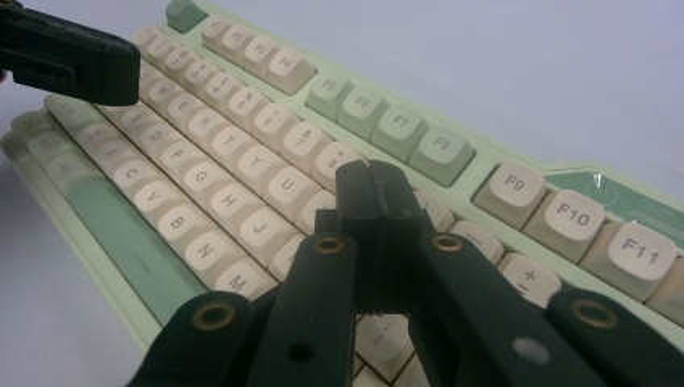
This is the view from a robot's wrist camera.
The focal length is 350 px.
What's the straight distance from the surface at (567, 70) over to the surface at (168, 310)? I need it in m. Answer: The distance is about 0.225 m.
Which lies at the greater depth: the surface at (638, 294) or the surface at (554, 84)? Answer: The surface at (554, 84) is deeper.
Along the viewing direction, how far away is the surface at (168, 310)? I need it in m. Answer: Looks like 0.120 m.
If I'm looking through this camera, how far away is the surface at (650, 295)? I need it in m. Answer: Looks like 0.098 m.
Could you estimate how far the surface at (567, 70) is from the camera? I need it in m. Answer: Depth: 0.192 m.
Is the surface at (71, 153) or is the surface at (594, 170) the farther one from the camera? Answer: Looks like the surface at (71, 153).
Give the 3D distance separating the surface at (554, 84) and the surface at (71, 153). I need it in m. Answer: roughly 0.247 m
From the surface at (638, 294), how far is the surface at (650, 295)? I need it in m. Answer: I get 0.003 m.
